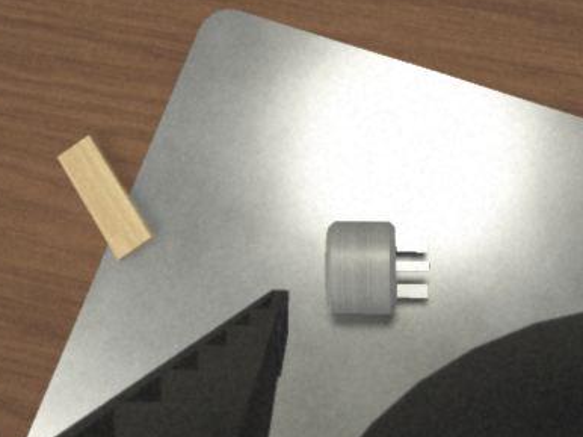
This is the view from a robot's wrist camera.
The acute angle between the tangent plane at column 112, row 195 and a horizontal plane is 1 degree.
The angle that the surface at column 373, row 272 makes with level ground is 4 degrees.
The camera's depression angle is 78 degrees.
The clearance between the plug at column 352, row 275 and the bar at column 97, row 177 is 96mm.
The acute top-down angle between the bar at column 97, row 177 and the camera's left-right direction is 56 degrees.
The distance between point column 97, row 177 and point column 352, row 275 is 154mm.
